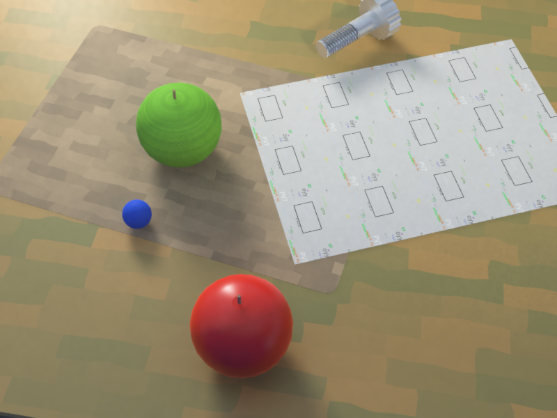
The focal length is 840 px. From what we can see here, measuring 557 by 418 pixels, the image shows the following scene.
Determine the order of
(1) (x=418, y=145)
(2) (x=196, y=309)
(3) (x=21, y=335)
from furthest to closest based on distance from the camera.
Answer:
(1) (x=418, y=145) → (3) (x=21, y=335) → (2) (x=196, y=309)

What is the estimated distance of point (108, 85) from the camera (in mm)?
863

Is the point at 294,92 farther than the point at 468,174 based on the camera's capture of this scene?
Yes

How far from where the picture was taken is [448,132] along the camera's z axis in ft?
2.705

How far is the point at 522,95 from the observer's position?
33.55 inches

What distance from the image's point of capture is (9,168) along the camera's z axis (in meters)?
0.802

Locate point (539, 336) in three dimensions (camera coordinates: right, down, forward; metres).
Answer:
(0.216, 0.106, 0.699)

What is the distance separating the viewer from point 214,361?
2.095 ft

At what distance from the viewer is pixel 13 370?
0.684 meters

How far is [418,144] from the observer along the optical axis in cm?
81.6

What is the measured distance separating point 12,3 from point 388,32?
1.360ft

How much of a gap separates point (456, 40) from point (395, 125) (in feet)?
0.460

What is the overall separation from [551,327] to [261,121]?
333mm

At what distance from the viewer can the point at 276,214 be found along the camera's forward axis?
0.770 metres

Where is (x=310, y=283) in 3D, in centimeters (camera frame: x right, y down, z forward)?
(2.7, 6.5, 72.8)

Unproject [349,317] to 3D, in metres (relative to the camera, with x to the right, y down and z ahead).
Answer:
(0.059, 0.091, 0.710)

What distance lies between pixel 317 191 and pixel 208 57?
20.6cm

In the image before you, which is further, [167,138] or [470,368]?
[167,138]

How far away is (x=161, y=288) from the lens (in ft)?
2.384

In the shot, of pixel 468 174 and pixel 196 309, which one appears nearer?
pixel 196 309

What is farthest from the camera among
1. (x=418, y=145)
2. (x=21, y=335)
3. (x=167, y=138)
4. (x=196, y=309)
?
(x=418, y=145)

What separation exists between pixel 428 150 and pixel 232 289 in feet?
0.897

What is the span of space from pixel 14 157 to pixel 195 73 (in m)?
0.201
